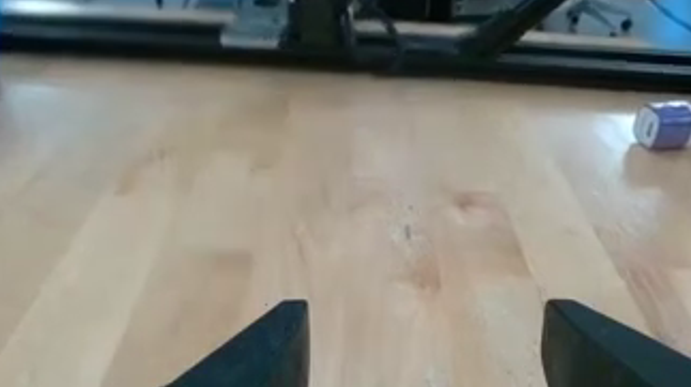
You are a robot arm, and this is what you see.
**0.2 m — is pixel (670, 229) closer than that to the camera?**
No

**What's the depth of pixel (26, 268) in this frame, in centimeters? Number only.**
33.3

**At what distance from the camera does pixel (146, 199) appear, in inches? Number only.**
15.5

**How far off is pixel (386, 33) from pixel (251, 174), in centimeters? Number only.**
25.2

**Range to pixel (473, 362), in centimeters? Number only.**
29.0

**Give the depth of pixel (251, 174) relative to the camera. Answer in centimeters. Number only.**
42.9

